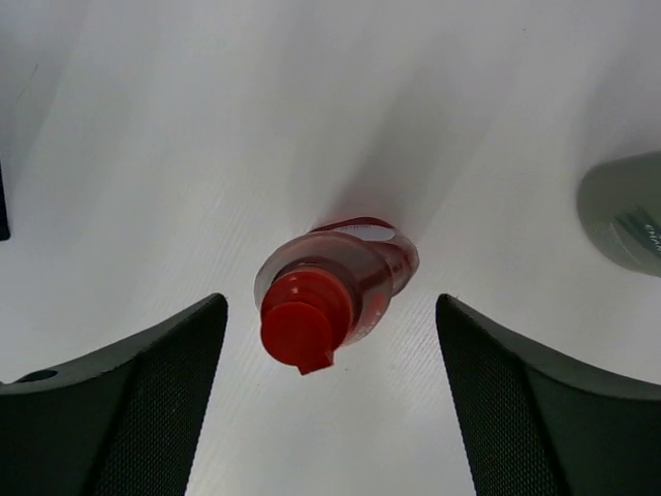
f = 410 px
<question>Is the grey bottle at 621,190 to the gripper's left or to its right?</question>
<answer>Right</answer>
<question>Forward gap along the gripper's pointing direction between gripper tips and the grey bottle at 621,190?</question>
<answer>0.104 metres</answer>
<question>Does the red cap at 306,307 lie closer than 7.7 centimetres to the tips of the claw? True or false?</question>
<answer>True</answer>
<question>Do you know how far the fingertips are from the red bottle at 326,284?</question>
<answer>0.029 metres</answer>
